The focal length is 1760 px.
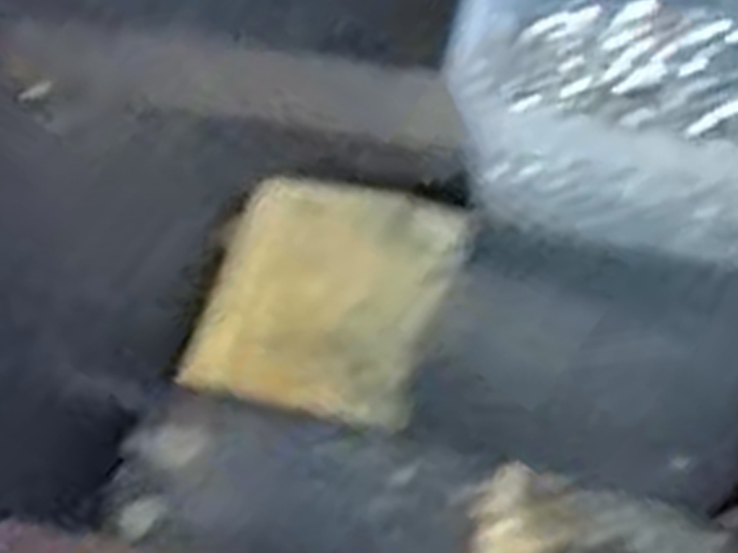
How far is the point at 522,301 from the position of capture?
0.556 m

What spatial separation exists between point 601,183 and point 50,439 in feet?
0.653

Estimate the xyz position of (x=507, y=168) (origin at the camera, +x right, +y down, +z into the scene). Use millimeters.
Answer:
(47, -37, 594)

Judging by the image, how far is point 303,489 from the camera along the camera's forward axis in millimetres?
487

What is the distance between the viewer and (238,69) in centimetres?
64.8

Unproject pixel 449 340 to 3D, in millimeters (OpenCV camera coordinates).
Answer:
(25, 20, 548)

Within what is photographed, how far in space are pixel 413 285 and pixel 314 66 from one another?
12.3 cm

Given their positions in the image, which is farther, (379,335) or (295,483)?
(379,335)

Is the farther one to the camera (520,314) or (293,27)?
(293,27)

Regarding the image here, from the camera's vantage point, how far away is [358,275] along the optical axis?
0.566 meters

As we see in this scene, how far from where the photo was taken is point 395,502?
1.591 feet

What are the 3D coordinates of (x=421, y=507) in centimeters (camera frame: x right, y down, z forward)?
(1.4, 6.3, 48.4)

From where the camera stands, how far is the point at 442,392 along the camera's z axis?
537 mm

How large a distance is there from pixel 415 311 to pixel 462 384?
32mm

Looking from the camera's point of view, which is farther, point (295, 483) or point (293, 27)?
point (293, 27)

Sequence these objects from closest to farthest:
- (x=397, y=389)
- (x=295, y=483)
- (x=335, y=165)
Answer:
(x=295, y=483), (x=397, y=389), (x=335, y=165)

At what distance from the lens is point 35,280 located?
59.5cm

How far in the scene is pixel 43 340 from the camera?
580mm

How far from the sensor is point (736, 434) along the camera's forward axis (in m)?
0.528

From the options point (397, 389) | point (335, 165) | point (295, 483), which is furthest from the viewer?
point (335, 165)

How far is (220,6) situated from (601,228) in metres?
0.181

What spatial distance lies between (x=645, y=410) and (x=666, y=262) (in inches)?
2.34

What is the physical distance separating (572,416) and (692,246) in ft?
0.263
